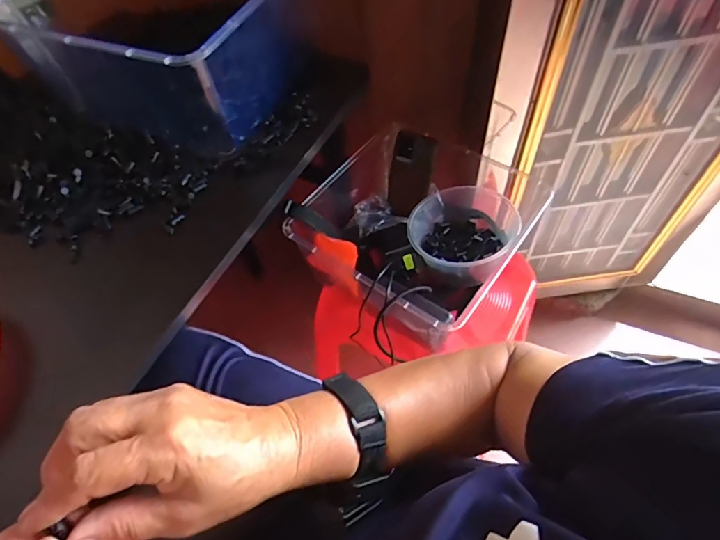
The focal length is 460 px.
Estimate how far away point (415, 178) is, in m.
0.777
